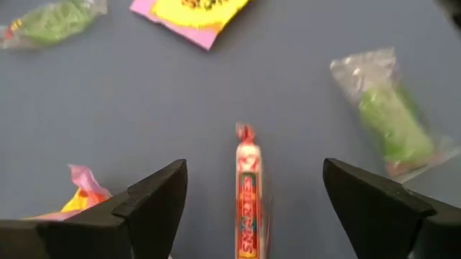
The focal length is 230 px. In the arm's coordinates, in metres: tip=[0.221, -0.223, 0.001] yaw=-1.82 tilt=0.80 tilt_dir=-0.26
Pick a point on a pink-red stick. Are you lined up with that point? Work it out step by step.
Pink-red stick: at (248, 194)
Spot straight below the gripper: (252, 176)
Error right in the image ≈ -0.002 m
Error up in the image ≈ -0.009 m
Image right, in the arm's axes = (cos(yaw), sin(yaw)) = (cos(-1.82), sin(-1.82)) = (-0.247, -0.969)
Image up, in the arm's axes = (-sin(yaw), cos(yaw)) = (0.969, -0.247)
Move = error right · image right + error up · image up = -0.002 · (-0.247, -0.969) + (-0.009) · (0.969, -0.247) = (-0.008, 0.004) m
New position = tip + move = (0.221, -0.223) + (-0.008, 0.004) = (0.213, -0.219) m
Distance to move = √((-0.008)² + 0.004²) = 0.009 m
Lined up (within 0.02 m)? 0.009 < 0.02, so yes
